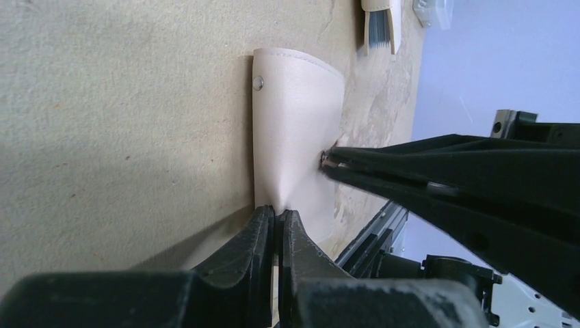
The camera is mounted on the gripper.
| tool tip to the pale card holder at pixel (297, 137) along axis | 3.3 cm |
